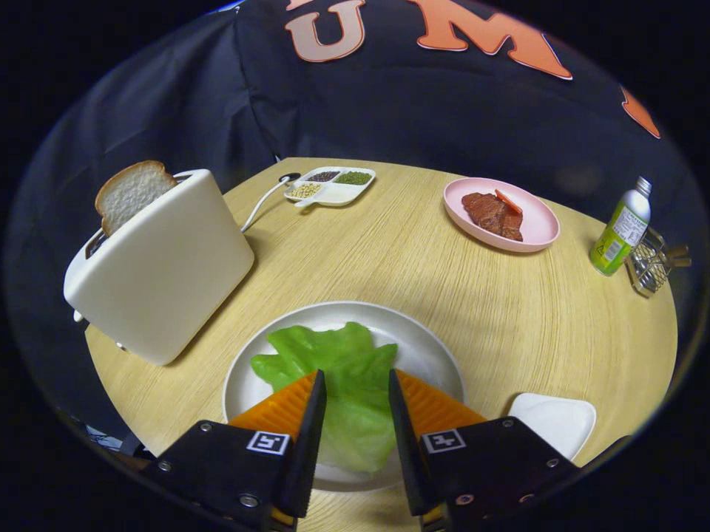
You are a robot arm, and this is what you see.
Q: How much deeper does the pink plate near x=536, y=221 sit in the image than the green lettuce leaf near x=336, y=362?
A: 6.0 inches
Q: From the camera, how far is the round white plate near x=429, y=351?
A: 7.4 inches
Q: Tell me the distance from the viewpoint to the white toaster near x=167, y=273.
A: 7.2 inches
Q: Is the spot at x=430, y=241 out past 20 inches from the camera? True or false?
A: False
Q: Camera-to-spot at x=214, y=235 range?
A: 8.8 inches
